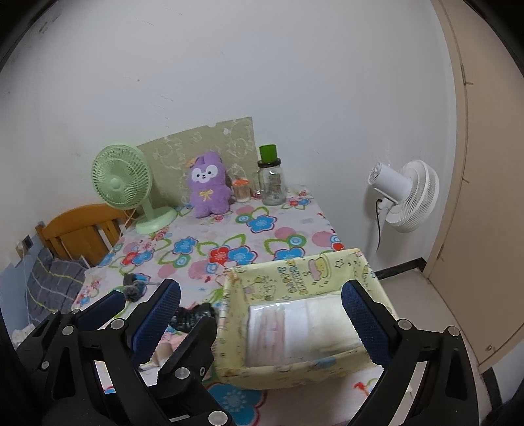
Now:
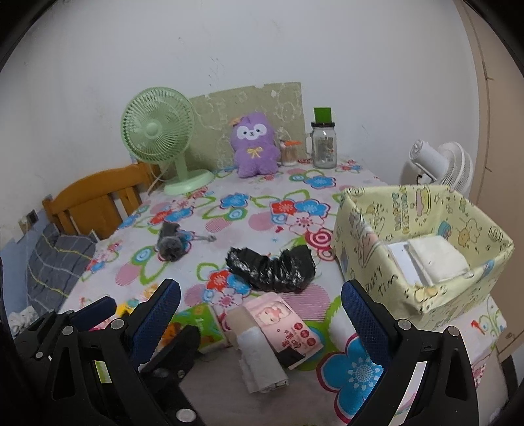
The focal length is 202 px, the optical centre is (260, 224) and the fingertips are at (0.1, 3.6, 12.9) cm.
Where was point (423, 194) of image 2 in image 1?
[319, 263]
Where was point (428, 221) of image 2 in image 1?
[333, 281]
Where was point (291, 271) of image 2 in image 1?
[195, 322]
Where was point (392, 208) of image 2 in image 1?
[281, 278]
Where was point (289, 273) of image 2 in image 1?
[193, 324]
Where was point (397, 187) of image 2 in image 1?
[284, 261]
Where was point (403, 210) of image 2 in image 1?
[295, 278]
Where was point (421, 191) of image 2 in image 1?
[314, 261]
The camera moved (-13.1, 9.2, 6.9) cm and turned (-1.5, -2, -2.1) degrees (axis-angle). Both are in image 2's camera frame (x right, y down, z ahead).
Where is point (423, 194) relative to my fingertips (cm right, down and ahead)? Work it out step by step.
Same point in image 1: (319, 263)
Lens distortion: too large to triangulate
Depth ≈ 20.7 cm
Right of the camera ≈ 22.4 cm
Down from the camera ≈ -4.1 cm
From the fingertips = (right, down, depth) - fingertips = (22.4, -4.1, 20.7) - (0.1, 3.6, 12.9) = (22.3, -7.7, 7.8) cm
Between the fingers? no
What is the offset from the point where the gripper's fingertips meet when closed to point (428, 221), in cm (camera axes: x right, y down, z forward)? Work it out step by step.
Same point in image 1: (333, 281)
Lens distortion: too large to triangulate
Depth ≈ 22.3 cm
Right of the camera ≈ 25.1 cm
Down from the camera ≈ -0.5 cm
From the fingertips = (right, down, depth) - fingertips = (25.1, -0.5, 22.3) - (0.1, 3.6, 12.9) = (25.0, -4.1, 9.4) cm
Between the fingers? no
